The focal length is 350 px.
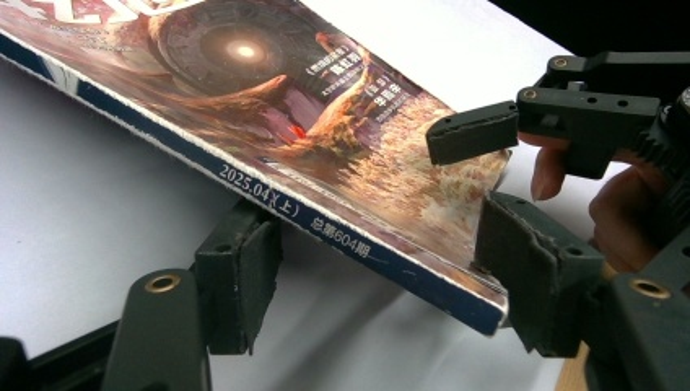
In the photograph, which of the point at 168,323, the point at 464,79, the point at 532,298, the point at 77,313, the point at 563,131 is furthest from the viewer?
the point at 464,79

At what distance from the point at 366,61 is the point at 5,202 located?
0.19 metres

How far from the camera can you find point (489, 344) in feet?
0.47

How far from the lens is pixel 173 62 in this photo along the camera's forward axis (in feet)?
0.55

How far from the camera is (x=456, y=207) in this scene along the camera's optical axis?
0.17 m

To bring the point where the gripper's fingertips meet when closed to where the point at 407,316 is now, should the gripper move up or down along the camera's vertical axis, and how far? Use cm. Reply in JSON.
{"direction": "down", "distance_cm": 4.1}

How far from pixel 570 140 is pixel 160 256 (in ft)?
0.57

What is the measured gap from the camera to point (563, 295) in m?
0.07

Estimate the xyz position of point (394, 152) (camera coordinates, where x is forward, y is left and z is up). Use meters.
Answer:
(0.178, -0.025, 0.022)

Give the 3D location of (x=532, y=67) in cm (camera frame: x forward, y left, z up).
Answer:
(33.9, -18.1, 12.4)

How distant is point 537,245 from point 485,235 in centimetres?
2.3

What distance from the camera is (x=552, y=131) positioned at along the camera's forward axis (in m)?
0.15

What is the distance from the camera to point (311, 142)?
164 mm

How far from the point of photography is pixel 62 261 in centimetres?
11.5

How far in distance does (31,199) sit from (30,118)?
1.63 inches

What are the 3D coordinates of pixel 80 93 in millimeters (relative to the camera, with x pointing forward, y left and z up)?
(91, 69, 26)

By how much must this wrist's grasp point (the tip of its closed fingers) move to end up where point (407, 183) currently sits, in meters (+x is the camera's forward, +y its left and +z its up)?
(0.052, -0.020, 0.013)

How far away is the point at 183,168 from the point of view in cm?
15.0

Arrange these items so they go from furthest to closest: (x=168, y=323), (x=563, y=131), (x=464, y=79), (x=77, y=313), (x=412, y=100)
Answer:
(x=464, y=79) → (x=412, y=100) → (x=563, y=131) → (x=77, y=313) → (x=168, y=323)

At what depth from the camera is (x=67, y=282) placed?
112 mm

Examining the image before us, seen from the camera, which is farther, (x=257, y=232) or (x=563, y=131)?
(x=563, y=131)

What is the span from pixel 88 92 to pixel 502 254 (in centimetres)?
11.4

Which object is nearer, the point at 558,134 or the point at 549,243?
the point at 549,243

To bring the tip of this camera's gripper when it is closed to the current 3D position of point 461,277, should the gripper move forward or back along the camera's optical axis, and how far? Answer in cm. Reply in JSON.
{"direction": "back", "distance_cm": 2.6}

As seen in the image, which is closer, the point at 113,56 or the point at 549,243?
the point at 549,243

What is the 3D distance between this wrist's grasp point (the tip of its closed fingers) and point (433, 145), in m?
0.07

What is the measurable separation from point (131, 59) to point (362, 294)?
0.477 ft
